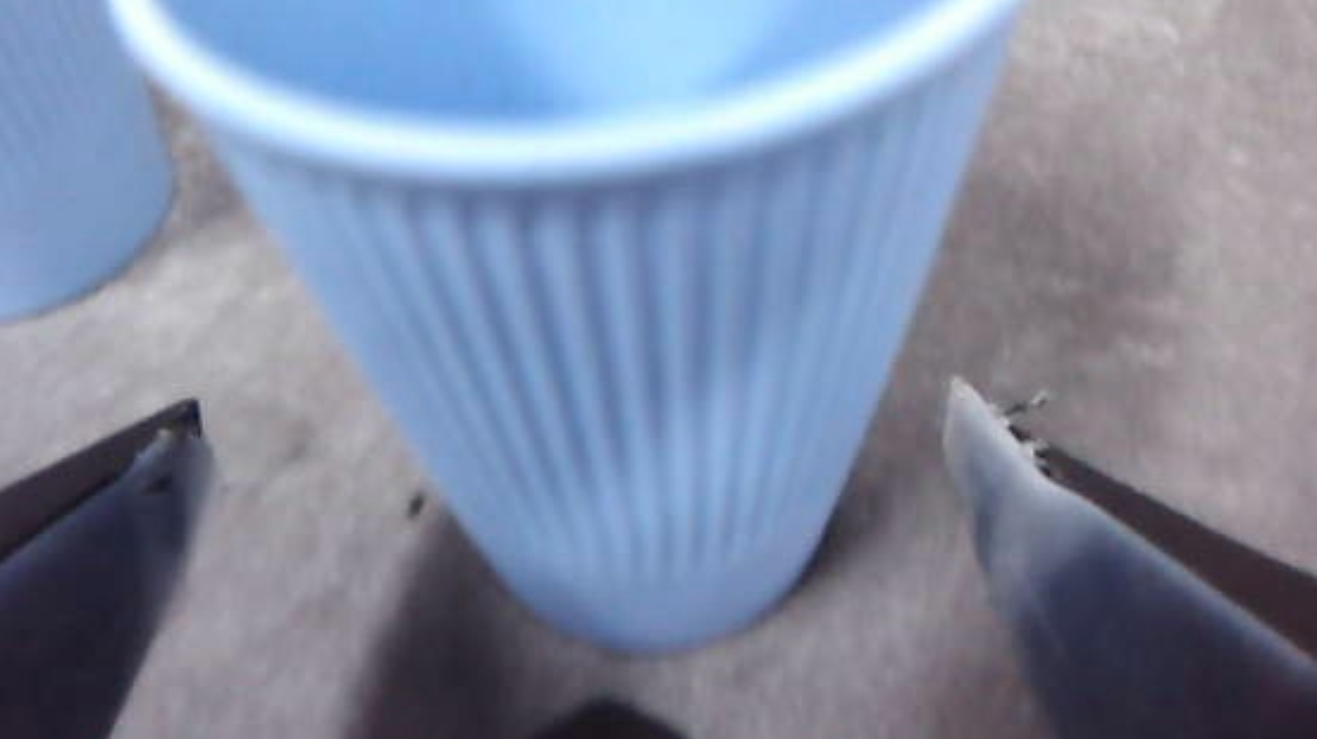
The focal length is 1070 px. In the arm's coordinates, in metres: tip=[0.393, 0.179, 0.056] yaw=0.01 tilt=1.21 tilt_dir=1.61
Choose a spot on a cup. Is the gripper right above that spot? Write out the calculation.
Cup: at (633, 194)
Where the gripper would land: (604, 587)
Gap right in the image ≈ 0.007 m
Gap up in the image ≈ -0.027 m (as if seen from straight overhead; perspective puts the point's pixel above the landing spot)
Image right, in the arm's axes = (cos(yaw), sin(yaw)) = (cos(0.01), sin(0.01)) = (1.000, 0.010)
Image up, in the arm's axes = (-sin(yaw), cos(yaw)) = (-0.010, 1.000)
Move = gap right × image right + gap up × image up = 0.007 × (1.000, 0.010) + (-0.027) × (-0.010, 1.000) = (0.007, -0.027) m
Target = tip + move = (0.393, 0.179) + (0.007, -0.027) = (0.400, 0.152) m
Length of the move = √(0.007² + (-0.027)²) = 0.028 m
Lined up (within 0.02 m)? 0.028 ≥ 0.02, so no
